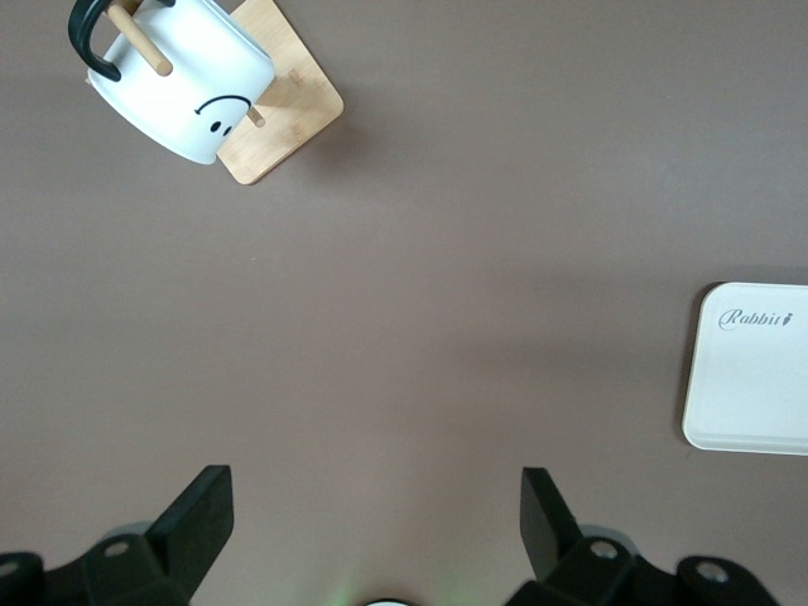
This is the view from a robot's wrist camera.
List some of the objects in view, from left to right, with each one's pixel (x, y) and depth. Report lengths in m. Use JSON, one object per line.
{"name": "white mug", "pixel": [219, 72], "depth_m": 0.315}
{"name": "wooden mug rack", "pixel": [301, 101], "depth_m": 0.576}
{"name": "white plastic box", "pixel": [748, 390], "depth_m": 0.621}

